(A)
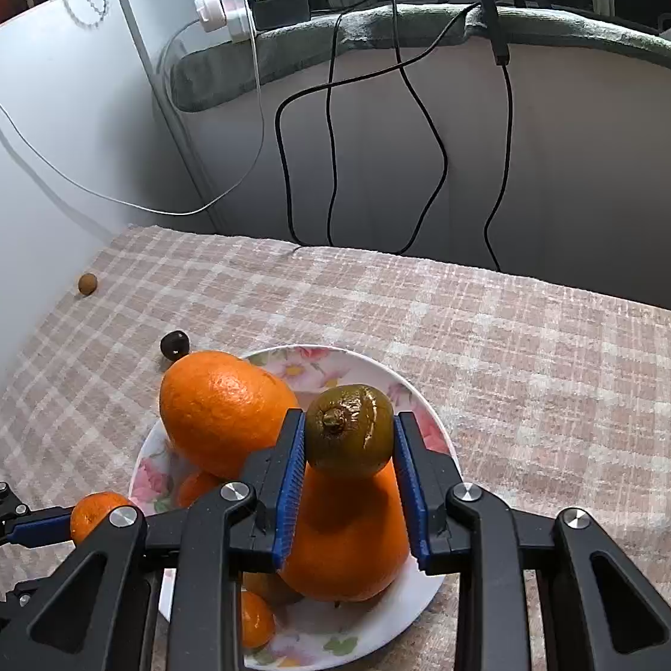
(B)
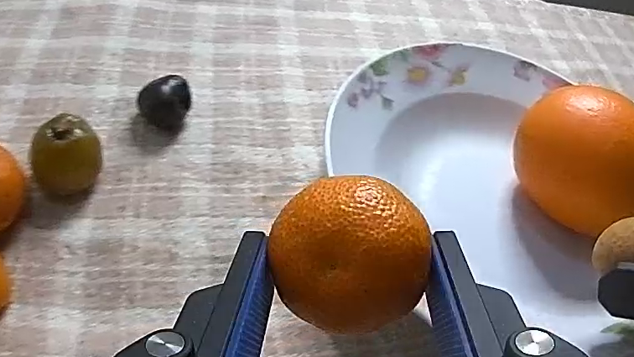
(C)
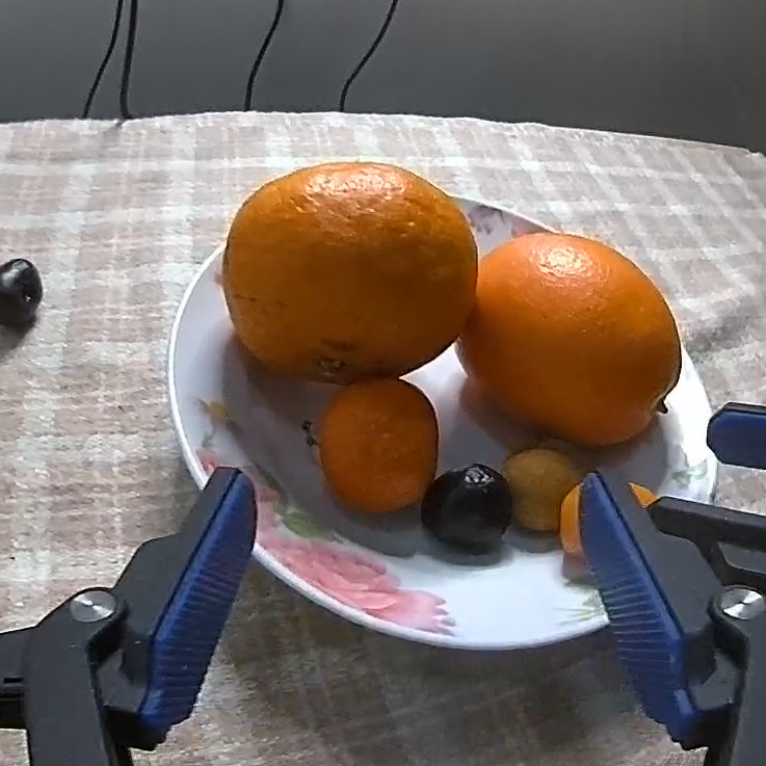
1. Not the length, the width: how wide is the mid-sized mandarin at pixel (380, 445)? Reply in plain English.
Looks like 1.3 in.
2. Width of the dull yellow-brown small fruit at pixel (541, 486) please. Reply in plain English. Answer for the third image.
Just about 0.7 in.
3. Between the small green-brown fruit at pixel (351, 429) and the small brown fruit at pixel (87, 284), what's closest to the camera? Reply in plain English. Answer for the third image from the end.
The small green-brown fruit is the nearer one.
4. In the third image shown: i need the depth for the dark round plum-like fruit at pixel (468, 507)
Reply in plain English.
About 6.7 in from the camera.
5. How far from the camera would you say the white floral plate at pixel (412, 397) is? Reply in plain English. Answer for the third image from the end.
Estimated at 7.2 in.
